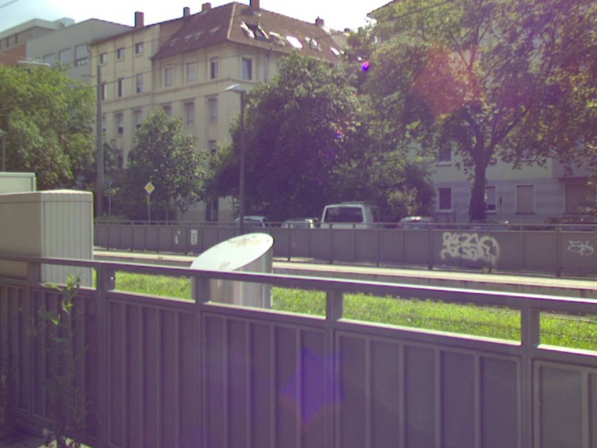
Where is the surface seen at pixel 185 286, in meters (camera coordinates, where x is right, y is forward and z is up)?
(-2.30, 14.86, -1.23)

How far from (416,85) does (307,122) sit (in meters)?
6.53

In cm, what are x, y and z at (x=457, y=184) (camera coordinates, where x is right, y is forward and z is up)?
(967, 4441, 234)

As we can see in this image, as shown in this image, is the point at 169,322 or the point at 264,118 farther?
the point at 264,118

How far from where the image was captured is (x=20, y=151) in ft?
151

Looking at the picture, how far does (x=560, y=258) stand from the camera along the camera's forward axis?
13.7 m

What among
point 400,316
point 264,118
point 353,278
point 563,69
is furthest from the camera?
point 264,118

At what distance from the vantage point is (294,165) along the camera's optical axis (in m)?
33.4

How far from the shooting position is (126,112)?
68.4 meters

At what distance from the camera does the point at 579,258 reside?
13425 millimetres

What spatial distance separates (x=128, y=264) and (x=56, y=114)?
54.1m

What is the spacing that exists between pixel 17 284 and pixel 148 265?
3.91 ft

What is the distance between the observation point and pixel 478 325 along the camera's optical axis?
964 cm

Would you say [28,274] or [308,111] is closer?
[28,274]

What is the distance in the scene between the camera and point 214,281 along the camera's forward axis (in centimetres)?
1675

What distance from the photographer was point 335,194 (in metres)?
33.4

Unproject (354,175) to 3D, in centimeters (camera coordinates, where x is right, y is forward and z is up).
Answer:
(266, 3509, 231)

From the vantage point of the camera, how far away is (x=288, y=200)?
37900mm

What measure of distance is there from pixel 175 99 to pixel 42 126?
1509 centimetres

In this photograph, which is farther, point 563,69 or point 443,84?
point 443,84

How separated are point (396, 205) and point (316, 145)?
4.63 m

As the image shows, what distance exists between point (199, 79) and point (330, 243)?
153 ft

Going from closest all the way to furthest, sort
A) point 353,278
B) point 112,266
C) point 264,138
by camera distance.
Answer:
point 112,266, point 353,278, point 264,138
